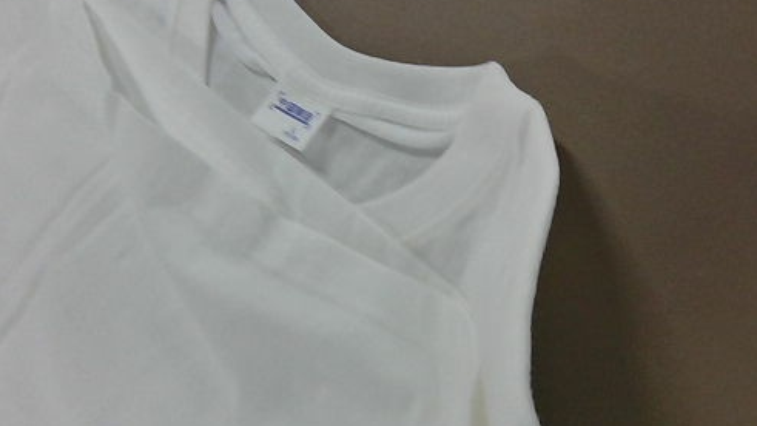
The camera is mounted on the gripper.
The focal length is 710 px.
open gripper how much for the small label at [292, 119]? Answer: Just about 2.0 centimetres.
What depth does the camera see the small label at [292, 119] at? Answer: The depth is 31.2 centimetres.
